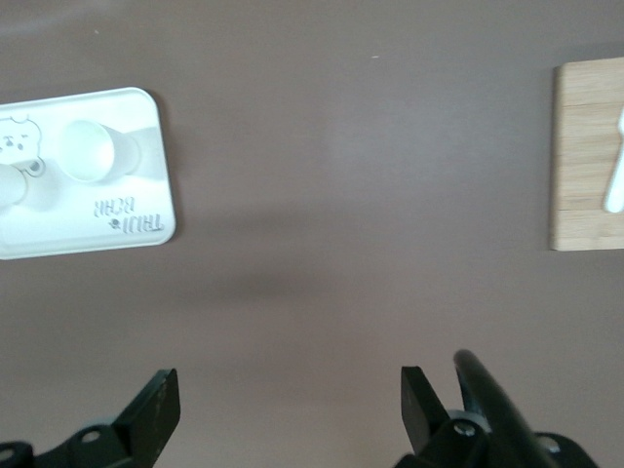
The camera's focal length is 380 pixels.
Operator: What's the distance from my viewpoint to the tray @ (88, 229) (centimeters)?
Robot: I'd estimate 56.0 centimeters.
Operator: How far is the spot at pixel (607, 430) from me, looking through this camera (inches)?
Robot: About 21.6 inches from the camera.
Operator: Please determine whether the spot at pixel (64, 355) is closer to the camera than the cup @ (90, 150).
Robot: No.
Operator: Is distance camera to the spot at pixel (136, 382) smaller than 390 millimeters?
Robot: No.
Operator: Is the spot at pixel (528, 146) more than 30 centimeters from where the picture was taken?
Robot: Yes.
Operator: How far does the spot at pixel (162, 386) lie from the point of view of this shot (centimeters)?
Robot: Maybe 13.3 centimeters.
